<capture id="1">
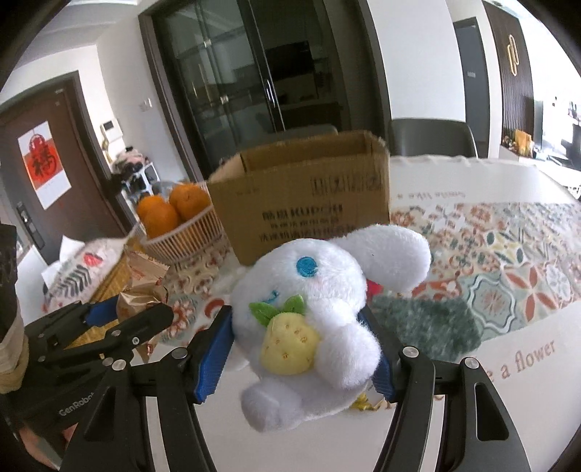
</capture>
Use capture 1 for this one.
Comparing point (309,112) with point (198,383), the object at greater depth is point (309,112).
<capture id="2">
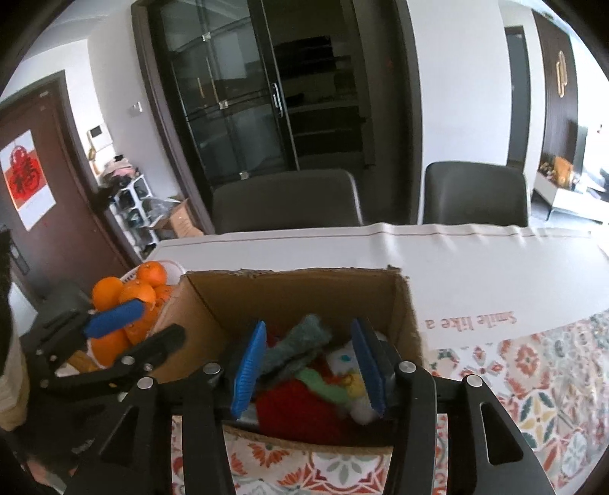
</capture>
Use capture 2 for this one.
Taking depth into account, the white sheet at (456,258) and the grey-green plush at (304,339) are 0.35 meters apart.
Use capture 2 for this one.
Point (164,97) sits 1.03 meters from the camera.
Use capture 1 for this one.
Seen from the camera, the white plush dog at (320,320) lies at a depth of 0.08 meters.
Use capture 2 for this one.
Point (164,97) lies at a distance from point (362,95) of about 1.26 meters.
